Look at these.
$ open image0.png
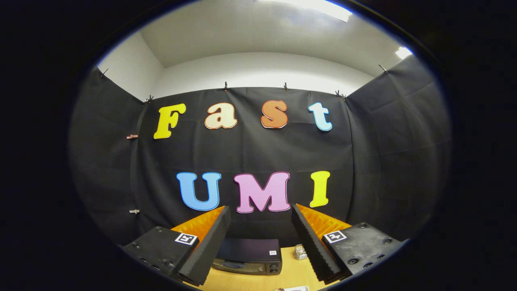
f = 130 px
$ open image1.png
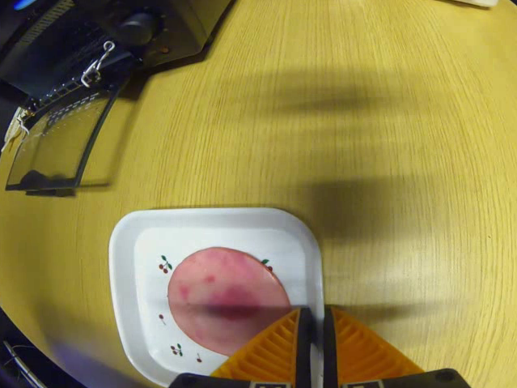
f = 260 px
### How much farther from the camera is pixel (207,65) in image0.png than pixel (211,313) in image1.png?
36.3 in.

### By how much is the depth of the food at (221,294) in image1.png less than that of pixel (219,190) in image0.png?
23.2 in.

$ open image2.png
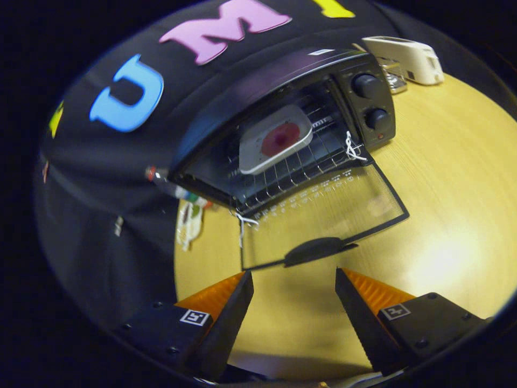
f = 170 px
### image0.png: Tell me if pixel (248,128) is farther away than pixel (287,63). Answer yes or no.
No.

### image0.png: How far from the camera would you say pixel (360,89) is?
Approximately 33.5 in.

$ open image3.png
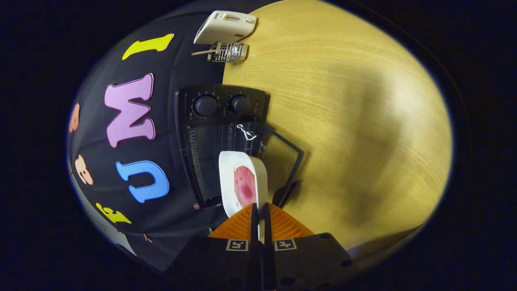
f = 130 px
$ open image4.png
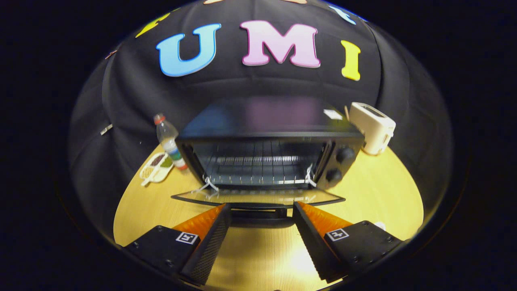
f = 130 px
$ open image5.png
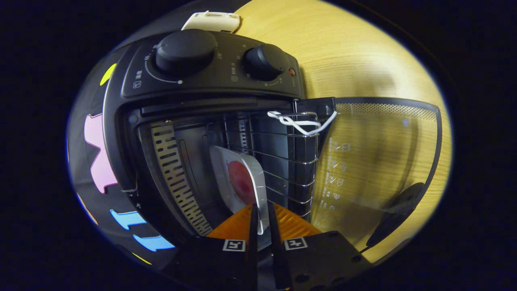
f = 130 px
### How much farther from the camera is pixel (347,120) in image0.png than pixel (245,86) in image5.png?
33.6 in.

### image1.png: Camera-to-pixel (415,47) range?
Approximately 6.3 in.

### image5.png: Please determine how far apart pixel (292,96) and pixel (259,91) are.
Approximately 1.6 in.

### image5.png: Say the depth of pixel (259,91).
Approximately 3.8 in.

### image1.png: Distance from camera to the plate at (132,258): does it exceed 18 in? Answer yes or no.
No.

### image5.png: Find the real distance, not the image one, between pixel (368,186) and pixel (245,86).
Approximately 6.8 in.

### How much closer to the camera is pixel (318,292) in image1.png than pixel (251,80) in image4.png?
15.5 in.

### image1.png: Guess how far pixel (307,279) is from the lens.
Approximately 5.7 in.

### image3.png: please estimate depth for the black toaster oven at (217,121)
Approximately 8.4 in.

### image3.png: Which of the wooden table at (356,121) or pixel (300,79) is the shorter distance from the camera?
The wooden table at (356,121).

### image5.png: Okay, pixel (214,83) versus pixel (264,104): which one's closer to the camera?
Pixel (214,83).

